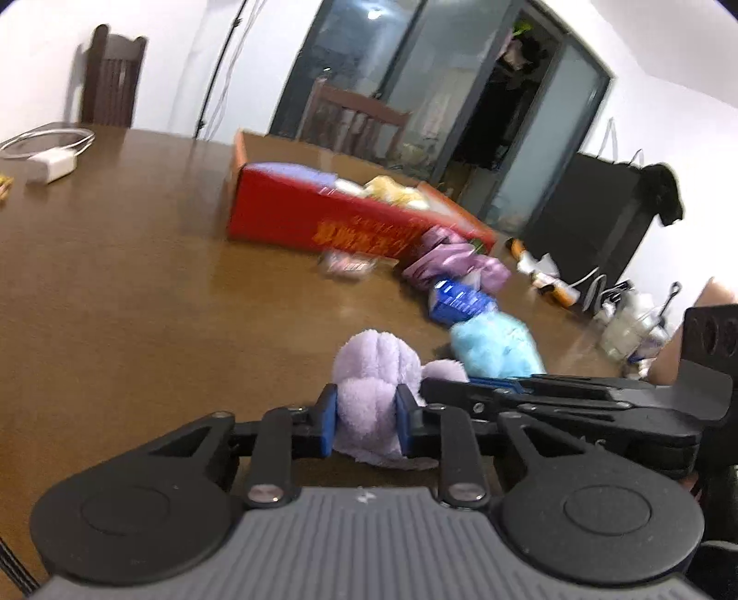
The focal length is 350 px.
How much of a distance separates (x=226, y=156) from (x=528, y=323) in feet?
1.846

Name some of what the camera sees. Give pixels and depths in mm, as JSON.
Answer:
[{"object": "lilac plush scrunchie", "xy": [376, 378], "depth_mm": 147}]

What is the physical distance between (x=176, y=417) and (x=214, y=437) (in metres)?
0.082

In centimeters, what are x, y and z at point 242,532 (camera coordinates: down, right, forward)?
(3.8, -2.1, 4.7)

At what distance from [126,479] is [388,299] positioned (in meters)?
0.284

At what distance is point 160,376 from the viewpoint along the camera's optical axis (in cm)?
15.8

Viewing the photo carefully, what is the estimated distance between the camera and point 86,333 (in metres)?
0.151

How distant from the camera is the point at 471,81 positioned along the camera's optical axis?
190.0 cm

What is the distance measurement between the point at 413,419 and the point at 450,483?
4.6cm

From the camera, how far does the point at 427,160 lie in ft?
7.318

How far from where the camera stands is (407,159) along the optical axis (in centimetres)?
221.0

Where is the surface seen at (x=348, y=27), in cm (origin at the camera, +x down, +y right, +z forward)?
(-165.6, -10.8, 153.7)

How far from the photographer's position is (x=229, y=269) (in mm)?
263

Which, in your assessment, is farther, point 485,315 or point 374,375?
point 485,315

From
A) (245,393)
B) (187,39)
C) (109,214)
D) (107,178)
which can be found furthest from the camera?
(187,39)

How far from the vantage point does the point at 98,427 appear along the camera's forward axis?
4.60 inches

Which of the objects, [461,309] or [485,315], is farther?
[461,309]

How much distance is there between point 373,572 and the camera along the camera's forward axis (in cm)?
4.1
